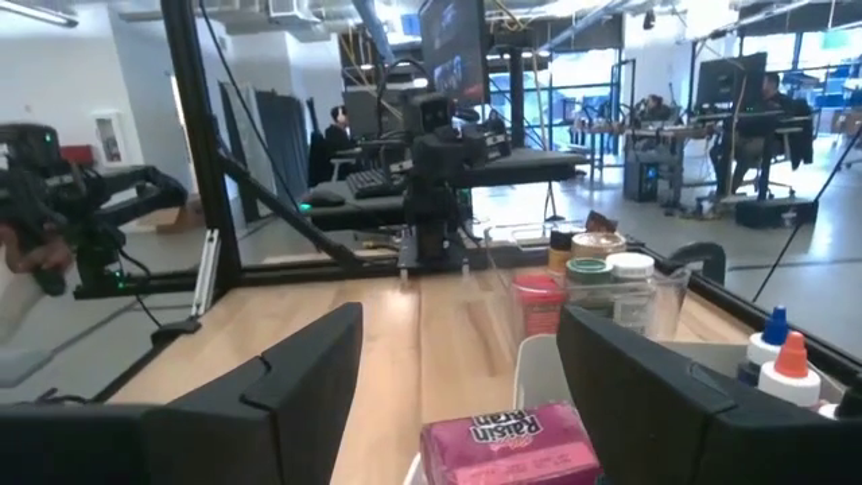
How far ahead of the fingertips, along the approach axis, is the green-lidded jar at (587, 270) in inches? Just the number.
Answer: 11.2
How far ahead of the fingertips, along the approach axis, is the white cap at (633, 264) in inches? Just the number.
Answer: 11.3
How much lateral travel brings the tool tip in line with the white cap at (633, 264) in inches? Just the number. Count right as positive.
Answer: 7.3
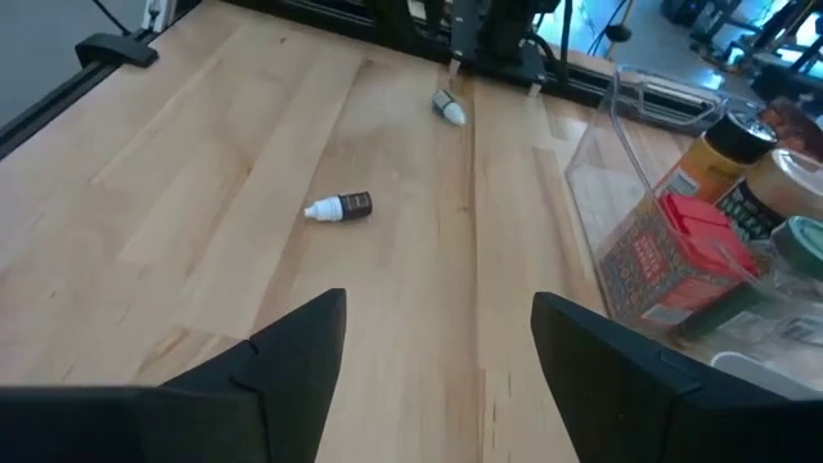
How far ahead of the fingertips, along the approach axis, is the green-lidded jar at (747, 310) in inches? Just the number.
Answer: 5.2
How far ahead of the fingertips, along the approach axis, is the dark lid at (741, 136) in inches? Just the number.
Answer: 9.1
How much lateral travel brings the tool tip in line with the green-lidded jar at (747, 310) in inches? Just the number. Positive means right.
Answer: 8.0
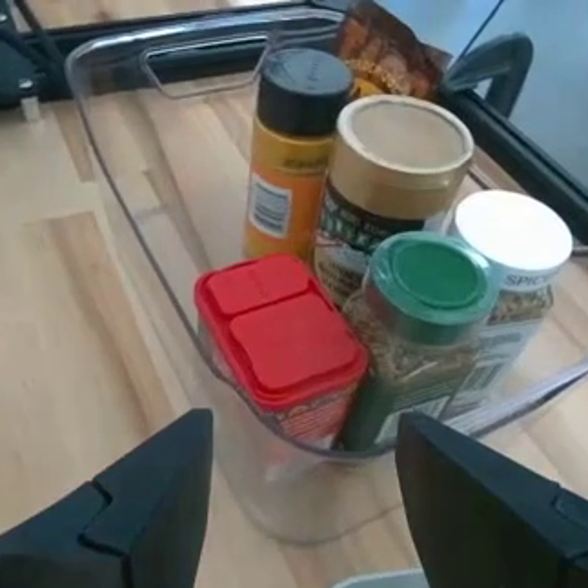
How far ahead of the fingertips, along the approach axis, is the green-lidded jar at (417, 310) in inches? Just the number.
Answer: 3.4
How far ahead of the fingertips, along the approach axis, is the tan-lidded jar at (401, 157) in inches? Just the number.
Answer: 6.0
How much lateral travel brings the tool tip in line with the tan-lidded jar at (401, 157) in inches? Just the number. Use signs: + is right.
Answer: 1.8
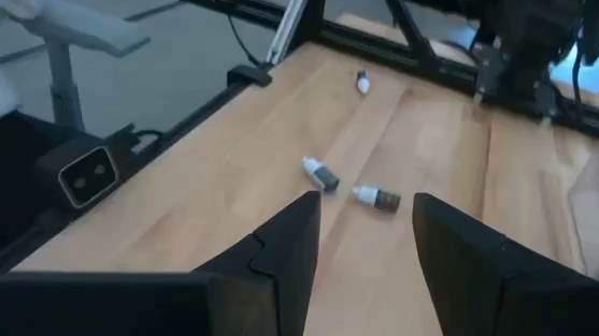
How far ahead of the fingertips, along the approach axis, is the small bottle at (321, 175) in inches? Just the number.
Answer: 9.0
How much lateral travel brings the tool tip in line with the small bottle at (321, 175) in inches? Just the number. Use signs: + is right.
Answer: -1.3
